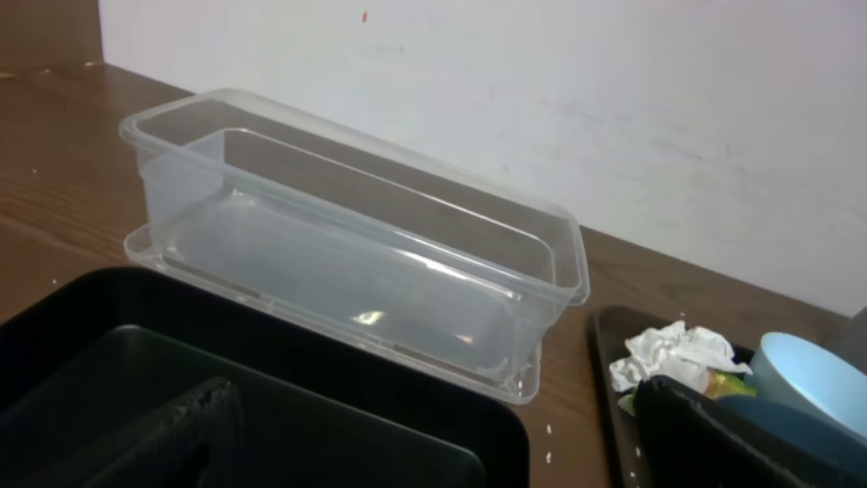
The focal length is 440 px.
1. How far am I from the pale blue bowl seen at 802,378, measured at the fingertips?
Something like 440 mm.
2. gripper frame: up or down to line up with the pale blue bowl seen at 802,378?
In the end effector's frame, the vertical direction toward the pale blue bowl seen at 802,378 is down.
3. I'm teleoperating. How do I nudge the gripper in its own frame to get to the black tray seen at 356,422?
Estimate: 48 mm to the left, 144 mm down and 123 mm forward.
